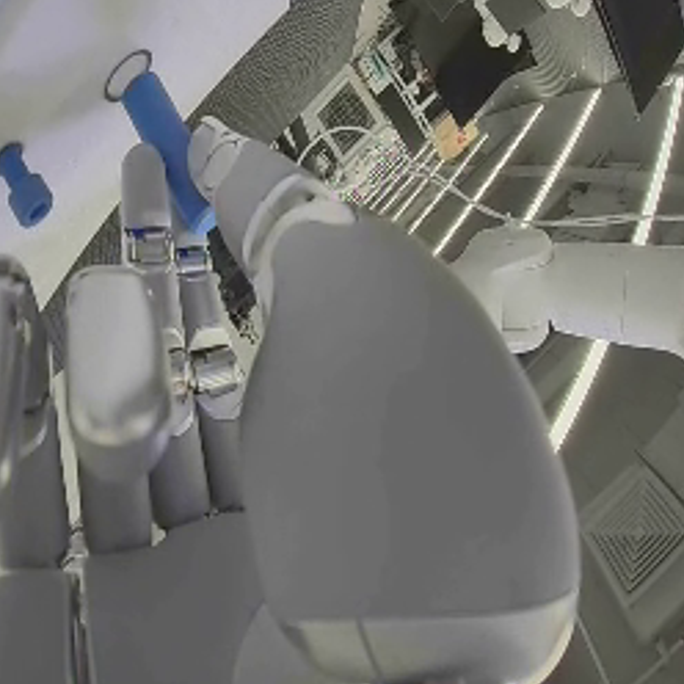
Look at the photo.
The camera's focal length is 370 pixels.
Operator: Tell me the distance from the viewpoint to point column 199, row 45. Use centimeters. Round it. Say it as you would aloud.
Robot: Thirteen centimetres
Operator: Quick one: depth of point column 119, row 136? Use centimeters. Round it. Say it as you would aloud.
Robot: Thirteen centimetres
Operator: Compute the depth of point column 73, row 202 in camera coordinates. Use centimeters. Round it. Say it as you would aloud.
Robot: Fourteen centimetres
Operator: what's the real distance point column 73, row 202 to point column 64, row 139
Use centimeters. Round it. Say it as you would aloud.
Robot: Five centimetres
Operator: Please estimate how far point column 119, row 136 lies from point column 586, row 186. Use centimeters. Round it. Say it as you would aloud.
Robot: Three hundred eighty-six centimetres
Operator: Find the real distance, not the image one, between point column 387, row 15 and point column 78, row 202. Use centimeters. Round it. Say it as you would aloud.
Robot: Three hundred fourteen centimetres
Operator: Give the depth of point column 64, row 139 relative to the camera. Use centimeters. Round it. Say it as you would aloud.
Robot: Ten centimetres
